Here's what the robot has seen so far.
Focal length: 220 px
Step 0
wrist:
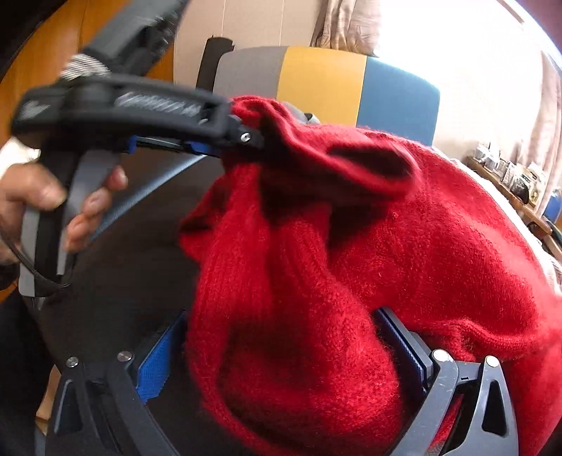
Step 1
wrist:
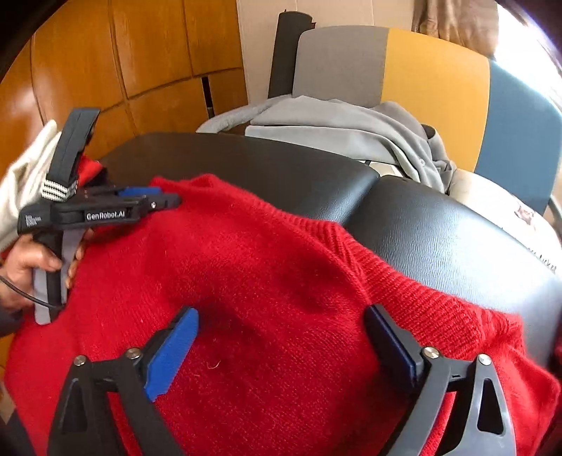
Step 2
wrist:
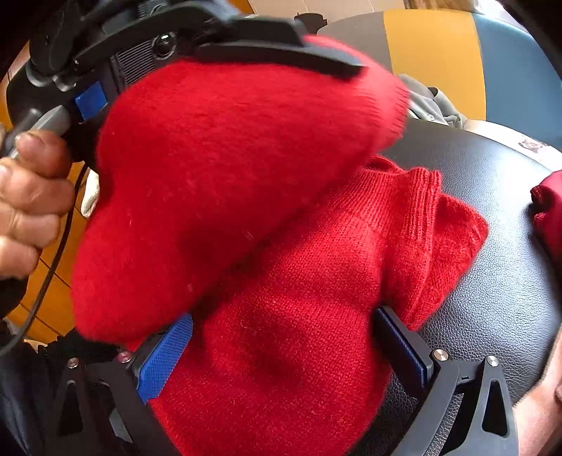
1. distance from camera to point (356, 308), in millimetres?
103 mm
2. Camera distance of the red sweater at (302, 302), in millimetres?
104 mm
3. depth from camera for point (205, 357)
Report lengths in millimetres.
103 mm
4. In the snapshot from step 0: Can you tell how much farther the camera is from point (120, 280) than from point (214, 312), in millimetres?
40 mm
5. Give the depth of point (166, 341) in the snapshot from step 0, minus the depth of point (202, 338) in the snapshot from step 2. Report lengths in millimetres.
-40 mm
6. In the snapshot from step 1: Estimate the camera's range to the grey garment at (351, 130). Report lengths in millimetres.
471 mm
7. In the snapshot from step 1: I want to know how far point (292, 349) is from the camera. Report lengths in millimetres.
97 mm
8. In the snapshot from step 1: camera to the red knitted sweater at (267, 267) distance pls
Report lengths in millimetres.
132 mm
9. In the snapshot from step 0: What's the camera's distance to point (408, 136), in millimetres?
749 mm
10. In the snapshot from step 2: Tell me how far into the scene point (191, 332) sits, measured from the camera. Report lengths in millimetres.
108 mm
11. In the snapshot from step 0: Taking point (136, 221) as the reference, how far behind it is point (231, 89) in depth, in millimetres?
698 mm
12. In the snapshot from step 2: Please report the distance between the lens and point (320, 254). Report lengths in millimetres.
111 mm
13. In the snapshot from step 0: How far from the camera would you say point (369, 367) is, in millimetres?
63 mm
